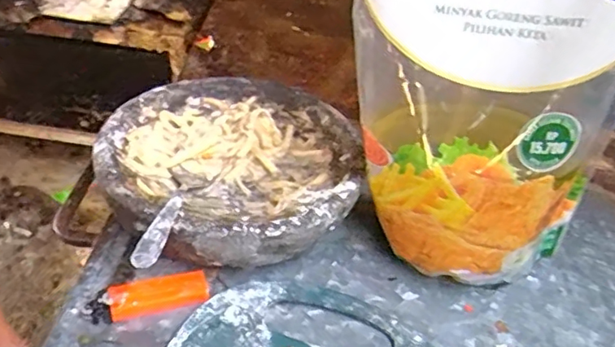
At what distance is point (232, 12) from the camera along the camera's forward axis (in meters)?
0.761

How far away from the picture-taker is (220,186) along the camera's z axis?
444 mm

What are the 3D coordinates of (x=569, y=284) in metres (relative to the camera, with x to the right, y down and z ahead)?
(0.199, 0.084, 0.429)

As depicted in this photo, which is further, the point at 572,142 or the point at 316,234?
the point at 316,234

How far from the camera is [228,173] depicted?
0.457 meters

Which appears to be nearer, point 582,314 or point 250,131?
point 582,314

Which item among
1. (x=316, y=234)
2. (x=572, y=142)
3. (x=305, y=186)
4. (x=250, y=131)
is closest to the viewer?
(x=572, y=142)

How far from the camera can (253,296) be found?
388 millimetres

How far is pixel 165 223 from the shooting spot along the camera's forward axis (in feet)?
1.182

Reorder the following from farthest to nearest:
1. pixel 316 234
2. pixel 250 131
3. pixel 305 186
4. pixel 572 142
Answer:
pixel 250 131 > pixel 305 186 > pixel 316 234 > pixel 572 142

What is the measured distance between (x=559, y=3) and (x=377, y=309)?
22.5cm

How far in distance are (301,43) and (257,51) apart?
0.219ft

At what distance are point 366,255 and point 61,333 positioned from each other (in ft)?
0.724

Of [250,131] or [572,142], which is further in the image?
[250,131]

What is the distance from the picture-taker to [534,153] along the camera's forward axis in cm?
35.4

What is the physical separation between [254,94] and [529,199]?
0.259 m

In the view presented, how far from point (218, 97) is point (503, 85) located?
0.261m

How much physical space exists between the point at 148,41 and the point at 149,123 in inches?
27.43

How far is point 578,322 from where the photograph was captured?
399 mm

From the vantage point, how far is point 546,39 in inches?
13.21

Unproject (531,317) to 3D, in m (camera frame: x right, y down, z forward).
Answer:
(0.158, 0.101, 0.400)

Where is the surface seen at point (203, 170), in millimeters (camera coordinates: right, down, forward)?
(-83, -2, 450)

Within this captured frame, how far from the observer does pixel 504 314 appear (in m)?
0.401
